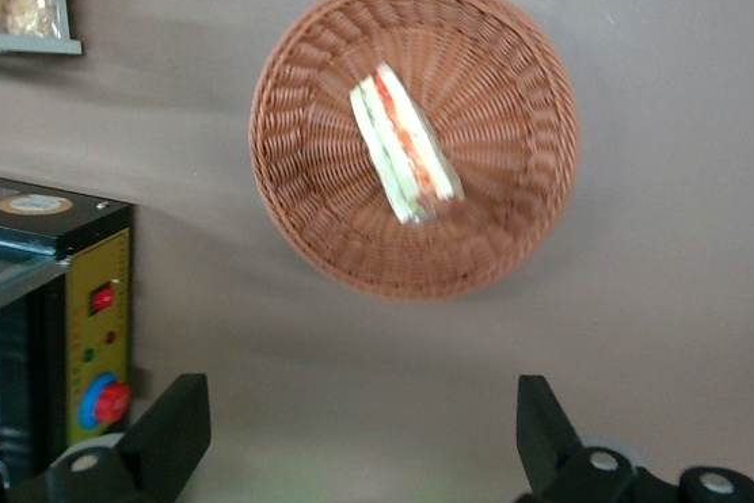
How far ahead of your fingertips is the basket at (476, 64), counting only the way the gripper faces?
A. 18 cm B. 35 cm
B.
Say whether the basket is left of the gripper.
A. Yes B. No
B.
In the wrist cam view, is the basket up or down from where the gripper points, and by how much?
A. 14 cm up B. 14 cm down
A.
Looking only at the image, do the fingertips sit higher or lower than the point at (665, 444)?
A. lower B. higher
B.
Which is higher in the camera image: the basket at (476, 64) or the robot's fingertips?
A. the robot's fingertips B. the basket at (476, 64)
B.
